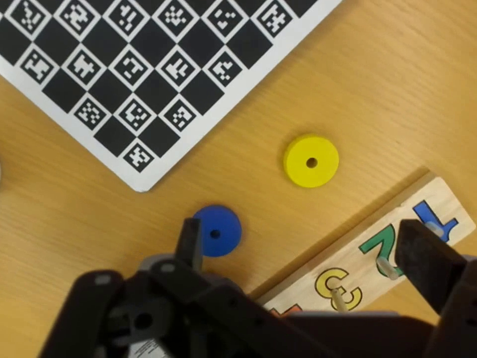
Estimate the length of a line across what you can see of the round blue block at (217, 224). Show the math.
Real size ≈ 3.9 cm
Opposite edges: (213, 204), (225, 255)
Size in the image = √((225 - 213)² + (255 - 204)²) = 52 px
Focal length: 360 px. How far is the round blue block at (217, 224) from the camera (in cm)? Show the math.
Distance = focal length × real size / size in the image = 360 × 3.9 / 52 = 27.0 cm
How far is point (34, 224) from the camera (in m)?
0.263
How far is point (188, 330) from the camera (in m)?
0.099
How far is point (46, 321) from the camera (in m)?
0.291
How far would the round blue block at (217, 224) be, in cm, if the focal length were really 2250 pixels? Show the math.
Distance = focal length × real size / size in the image = 2250 × 3.9 / 52 = 168.8 cm
